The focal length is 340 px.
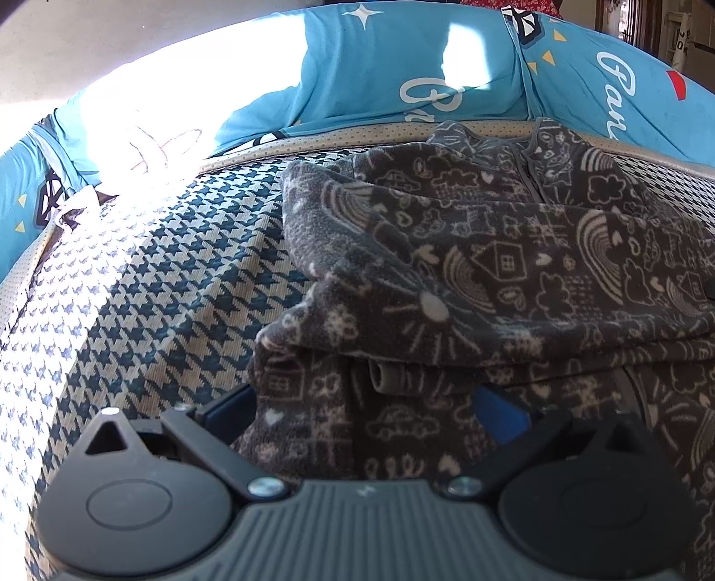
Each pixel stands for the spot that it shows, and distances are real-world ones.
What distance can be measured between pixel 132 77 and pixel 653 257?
2.012ft

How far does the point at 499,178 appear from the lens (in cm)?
25.0

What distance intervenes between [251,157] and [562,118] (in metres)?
0.398

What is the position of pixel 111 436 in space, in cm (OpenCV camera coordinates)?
(-7.3, 4.1, 7.3)

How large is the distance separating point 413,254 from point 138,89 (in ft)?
1.425

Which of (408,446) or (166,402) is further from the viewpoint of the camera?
(166,402)

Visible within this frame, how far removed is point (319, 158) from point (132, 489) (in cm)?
33.7

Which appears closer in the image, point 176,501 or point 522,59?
point 176,501

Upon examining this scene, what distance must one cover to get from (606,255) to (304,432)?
22.8 cm

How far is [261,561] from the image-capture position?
38 millimetres

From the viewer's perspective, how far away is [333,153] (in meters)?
0.340

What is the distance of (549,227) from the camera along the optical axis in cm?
20.5

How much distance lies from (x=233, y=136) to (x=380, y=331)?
351mm

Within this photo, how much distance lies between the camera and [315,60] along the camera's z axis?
0.327 metres

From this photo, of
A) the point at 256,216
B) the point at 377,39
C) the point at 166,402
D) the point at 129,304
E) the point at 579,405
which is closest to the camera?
the point at 579,405

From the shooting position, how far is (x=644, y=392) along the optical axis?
0.416 ft

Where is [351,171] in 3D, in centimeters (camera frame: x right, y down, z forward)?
(-0.5, -9.3, 25.3)

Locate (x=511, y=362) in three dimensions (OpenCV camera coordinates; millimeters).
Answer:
(75, 35, 150)

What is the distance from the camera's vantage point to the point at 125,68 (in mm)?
304

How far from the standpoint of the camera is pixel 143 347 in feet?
0.644

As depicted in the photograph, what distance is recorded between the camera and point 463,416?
147 millimetres

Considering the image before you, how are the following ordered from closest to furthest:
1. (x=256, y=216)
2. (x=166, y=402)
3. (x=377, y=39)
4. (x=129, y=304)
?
(x=166, y=402)
(x=129, y=304)
(x=256, y=216)
(x=377, y=39)

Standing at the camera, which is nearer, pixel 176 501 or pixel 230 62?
pixel 176 501
